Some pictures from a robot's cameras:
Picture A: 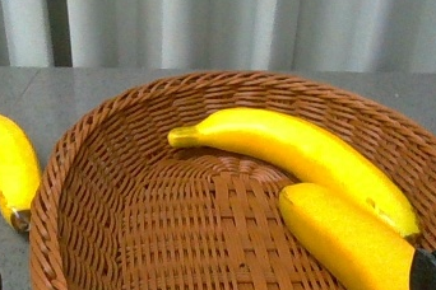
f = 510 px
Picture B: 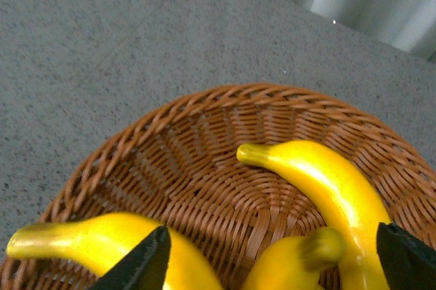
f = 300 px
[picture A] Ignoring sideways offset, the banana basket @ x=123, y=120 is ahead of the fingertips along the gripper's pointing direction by 26.9 centimetres.
